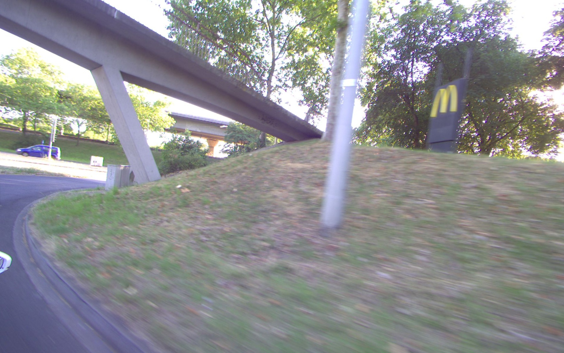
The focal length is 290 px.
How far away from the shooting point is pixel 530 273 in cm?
376

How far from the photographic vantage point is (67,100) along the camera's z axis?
59.2 m

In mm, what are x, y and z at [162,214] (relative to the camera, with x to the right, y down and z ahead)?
(-3046, 718, 7322)

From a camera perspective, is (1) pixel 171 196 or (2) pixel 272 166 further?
(2) pixel 272 166

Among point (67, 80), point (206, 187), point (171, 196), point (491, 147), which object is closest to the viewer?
point (171, 196)

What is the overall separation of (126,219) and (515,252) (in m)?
7.38

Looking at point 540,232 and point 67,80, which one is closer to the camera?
point 540,232

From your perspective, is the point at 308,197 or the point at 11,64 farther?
the point at 11,64

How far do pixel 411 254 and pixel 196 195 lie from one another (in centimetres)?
628

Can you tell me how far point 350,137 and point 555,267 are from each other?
3.28m

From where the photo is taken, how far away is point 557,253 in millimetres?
4015

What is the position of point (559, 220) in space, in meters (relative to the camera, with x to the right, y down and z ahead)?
(4.48, 0.57, 4.70)

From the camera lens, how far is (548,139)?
62.4ft

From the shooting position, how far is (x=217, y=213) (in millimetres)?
6942

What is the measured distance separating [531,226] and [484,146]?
26201mm

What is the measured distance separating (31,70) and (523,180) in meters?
74.9

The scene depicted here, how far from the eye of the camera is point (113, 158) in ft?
201

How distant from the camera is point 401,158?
8.03 metres

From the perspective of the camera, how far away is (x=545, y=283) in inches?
142

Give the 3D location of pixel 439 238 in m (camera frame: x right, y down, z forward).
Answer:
(2.53, 0.84, 4.70)

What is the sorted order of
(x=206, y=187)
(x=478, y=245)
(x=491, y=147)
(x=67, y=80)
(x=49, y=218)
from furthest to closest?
(x=67, y=80), (x=491, y=147), (x=206, y=187), (x=49, y=218), (x=478, y=245)

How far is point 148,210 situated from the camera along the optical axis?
7.53 metres

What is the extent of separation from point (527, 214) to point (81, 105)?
7219cm
